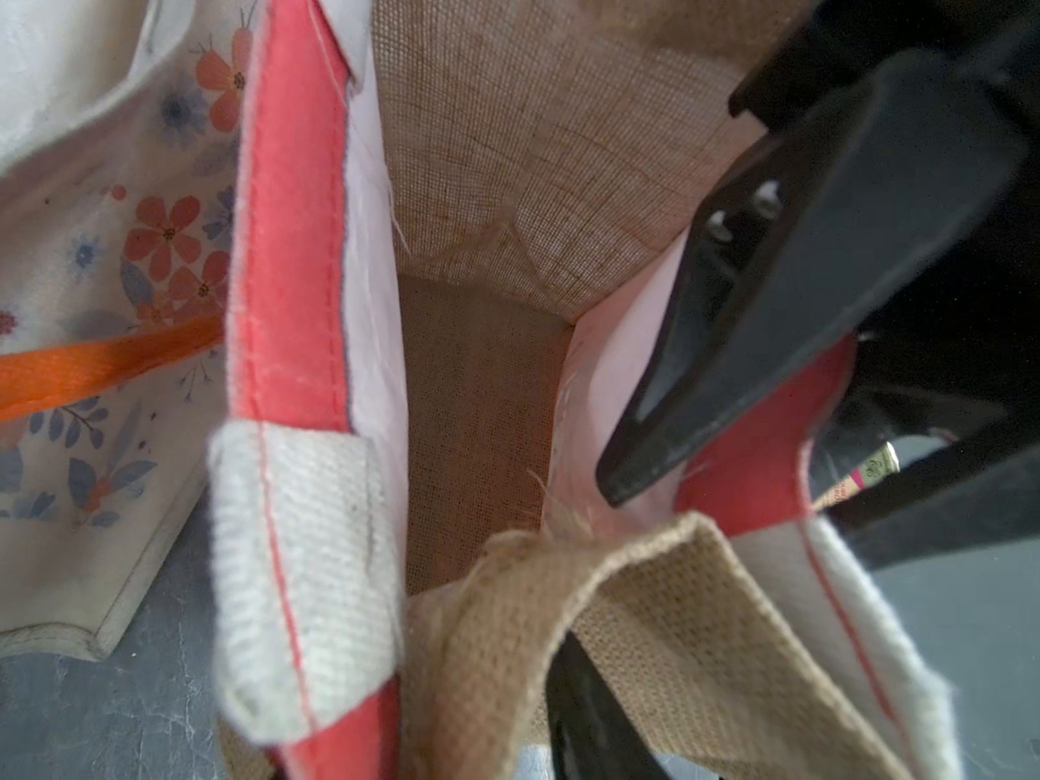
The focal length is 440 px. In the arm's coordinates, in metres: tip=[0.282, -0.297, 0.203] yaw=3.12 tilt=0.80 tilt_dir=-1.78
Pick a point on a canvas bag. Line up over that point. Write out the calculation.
Canvas bag: pixel (553, 134)
Where the gripper would land: (473, 641)
Offset right in the picture ≈ 0.043 m
Offset up in the picture ≈ 0.179 m
Picture right, in the arm's axes = (cos(yaw), sin(yaw)) = (cos(3.12), sin(3.12)) = (-1.000, 0.022)
Picture up, in the arm's axes = (-sin(yaw), cos(yaw)) = (-0.022, -1.000)
Move = offset right × picture right + offset up × picture up = 0.043 × (-1.000, 0.022) + 0.179 × (-0.022, -1.000) = (-0.047, -0.178) m
Target = tip + move = (0.282, -0.297) + (-0.047, -0.178) = (0.235, -0.475) m
Length of the move = √((-0.047)² + (-0.178)²) = 0.184 m
Lined up before the move (within 0.02 m)? 0.184 ≥ 0.02, so no
